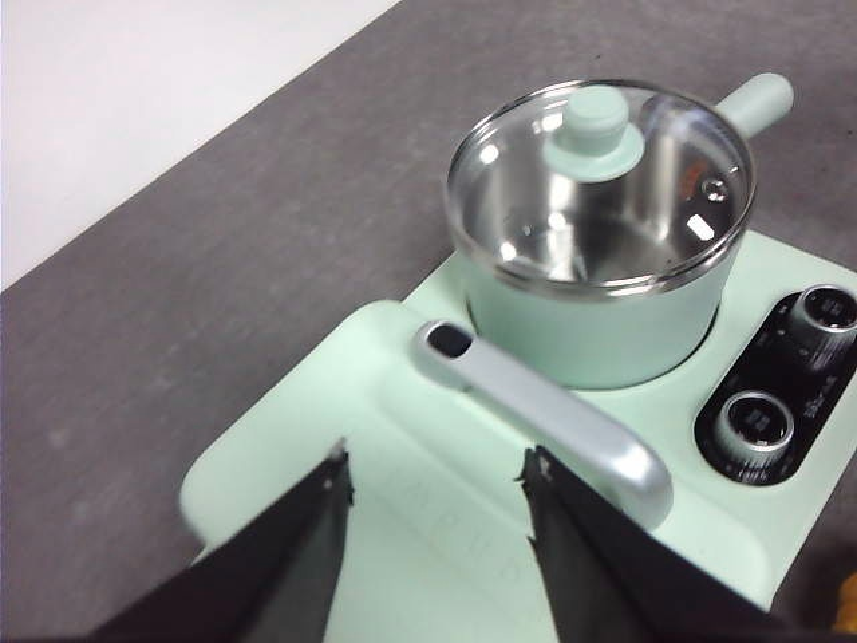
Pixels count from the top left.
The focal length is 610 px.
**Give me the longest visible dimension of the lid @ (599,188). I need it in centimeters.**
Roughly 15.5 cm at its longest.

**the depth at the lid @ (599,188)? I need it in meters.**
Somewhere near 0.323 m.

